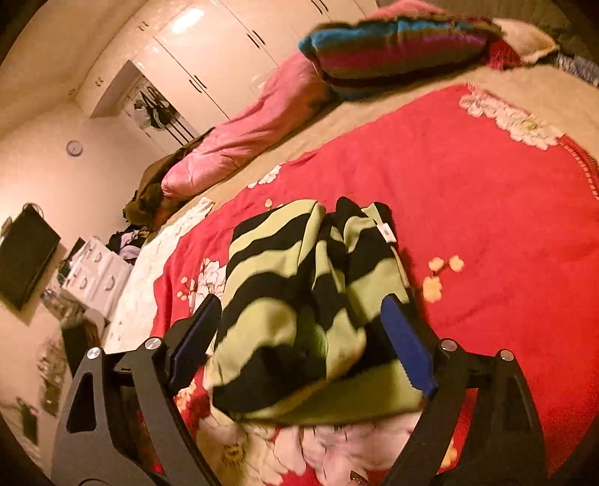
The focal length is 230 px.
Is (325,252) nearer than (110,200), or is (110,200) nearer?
(325,252)

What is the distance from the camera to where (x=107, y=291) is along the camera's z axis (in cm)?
124.9

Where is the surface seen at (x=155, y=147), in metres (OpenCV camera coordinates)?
(-2.228, -1.419, 2.855)

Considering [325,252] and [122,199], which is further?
[122,199]

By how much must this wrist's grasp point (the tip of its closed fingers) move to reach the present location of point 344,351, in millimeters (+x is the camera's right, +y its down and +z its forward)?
(29, 39, 9)

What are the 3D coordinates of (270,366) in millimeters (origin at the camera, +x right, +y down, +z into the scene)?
(-21, 91, 145)

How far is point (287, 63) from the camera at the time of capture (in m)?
0.63

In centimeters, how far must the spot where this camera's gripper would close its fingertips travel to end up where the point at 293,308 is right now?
4.9

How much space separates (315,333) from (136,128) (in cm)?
388.1

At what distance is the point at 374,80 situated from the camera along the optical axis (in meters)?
0.51

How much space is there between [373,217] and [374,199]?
0.05 meters

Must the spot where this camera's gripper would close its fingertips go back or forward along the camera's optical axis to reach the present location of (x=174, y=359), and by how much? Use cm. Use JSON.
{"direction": "back", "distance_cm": 6.3}

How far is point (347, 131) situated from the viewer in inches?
19.59

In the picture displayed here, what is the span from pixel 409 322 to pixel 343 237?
0.468ft

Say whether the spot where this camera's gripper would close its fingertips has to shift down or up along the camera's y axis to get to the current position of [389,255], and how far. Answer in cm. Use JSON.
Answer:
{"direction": "up", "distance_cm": 2.2}

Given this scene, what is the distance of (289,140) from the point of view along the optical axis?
0.69 metres

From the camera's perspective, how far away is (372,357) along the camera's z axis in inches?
5.74

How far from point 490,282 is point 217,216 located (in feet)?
1.83

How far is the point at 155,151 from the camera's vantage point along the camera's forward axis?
2892 millimetres

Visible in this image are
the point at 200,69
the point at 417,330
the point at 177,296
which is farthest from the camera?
the point at 200,69

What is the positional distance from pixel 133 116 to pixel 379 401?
3948mm

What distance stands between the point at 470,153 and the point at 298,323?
297mm

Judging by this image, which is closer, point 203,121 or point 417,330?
point 417,330

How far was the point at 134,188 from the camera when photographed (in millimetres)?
2328

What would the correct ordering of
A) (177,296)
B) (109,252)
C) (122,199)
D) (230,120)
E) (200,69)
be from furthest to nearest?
(122,199) → (200,69) → (109,252) → (230,120) → (177,296)

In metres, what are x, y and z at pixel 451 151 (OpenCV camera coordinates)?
(0.211, -0.120, 0.252)

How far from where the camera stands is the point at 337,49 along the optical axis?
43.8 cm
